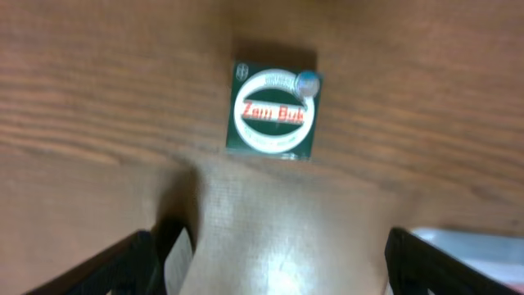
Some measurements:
- gripper approach distance the small dark-green square box seen at <274, 111> (metres): 0.11
- Hand cam up/down from the gripper's centerline for the small dark-green square box seen at <274, 111>: up
